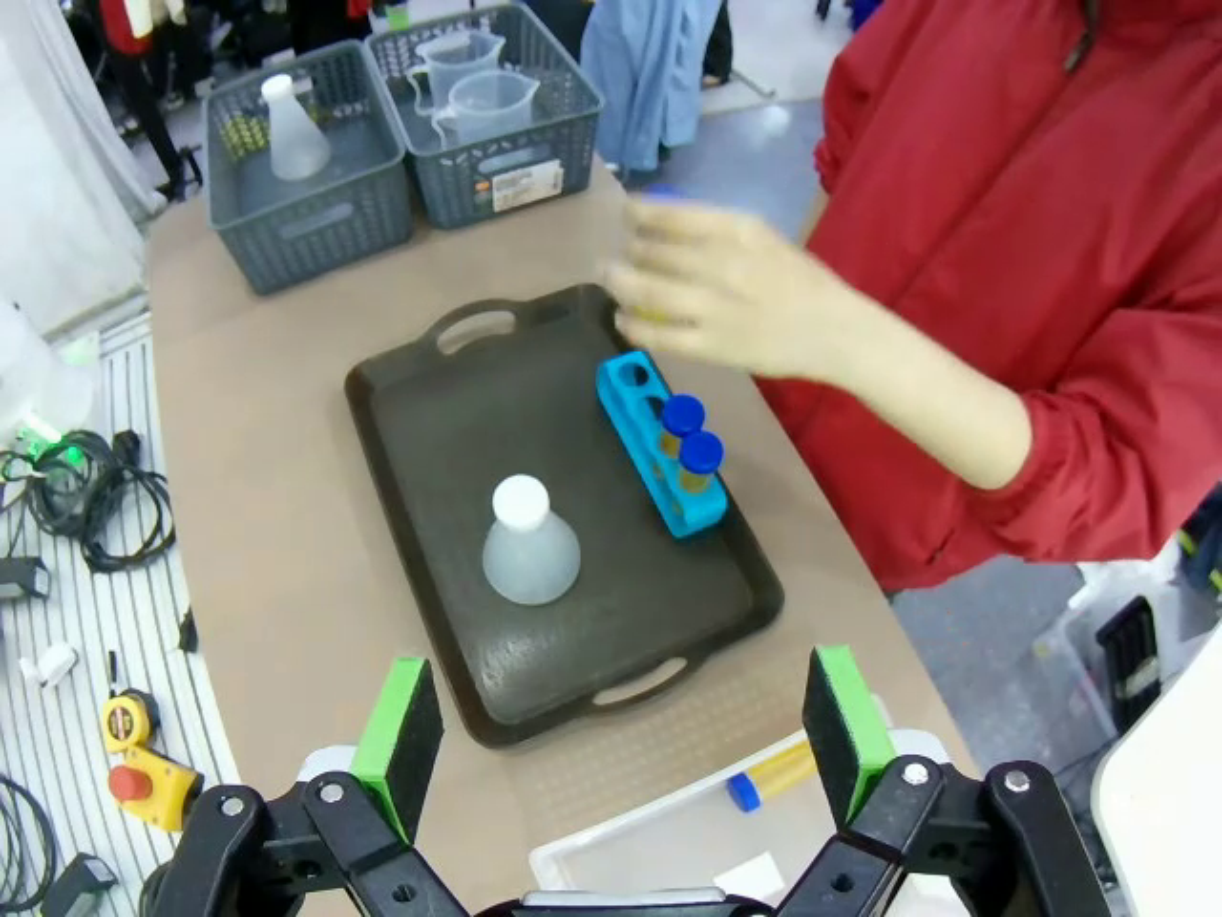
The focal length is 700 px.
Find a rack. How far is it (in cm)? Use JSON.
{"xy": [631, 392], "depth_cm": 60.9}
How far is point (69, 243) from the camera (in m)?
1.460
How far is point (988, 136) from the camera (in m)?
0.410
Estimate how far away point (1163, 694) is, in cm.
56.5
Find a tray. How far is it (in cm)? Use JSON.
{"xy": [430, 497], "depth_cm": 61.9}
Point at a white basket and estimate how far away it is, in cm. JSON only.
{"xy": [631, 841], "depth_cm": 50.6}
